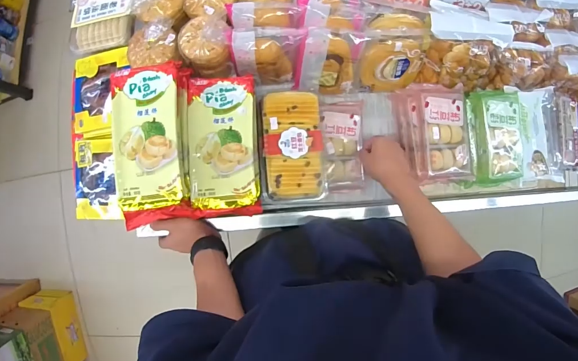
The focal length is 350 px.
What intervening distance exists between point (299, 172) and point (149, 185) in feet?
0.841

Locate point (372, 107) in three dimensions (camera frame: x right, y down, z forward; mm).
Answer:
(172, -153, 706)

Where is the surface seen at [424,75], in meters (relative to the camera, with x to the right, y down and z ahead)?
(0.276, -0.225, 0.670)

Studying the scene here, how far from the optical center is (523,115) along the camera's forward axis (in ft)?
1.867

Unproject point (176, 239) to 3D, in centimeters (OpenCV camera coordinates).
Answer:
(-20.6, 10.5, 61.1)

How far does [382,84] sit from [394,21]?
0.452 ft

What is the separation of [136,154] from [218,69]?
0.735 ft

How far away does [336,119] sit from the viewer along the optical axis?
65.1cm

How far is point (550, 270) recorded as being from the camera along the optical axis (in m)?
1.430

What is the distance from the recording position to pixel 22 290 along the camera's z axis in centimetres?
124.4

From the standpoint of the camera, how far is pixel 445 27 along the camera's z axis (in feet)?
1.735

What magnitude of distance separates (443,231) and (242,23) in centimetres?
44.8

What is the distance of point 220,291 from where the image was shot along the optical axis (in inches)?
19.50

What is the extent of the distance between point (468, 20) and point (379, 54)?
0.605 ft

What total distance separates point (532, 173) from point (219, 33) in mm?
632

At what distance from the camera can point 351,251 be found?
455 mm

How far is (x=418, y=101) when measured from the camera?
601mm

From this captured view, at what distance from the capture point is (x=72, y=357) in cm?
121.4
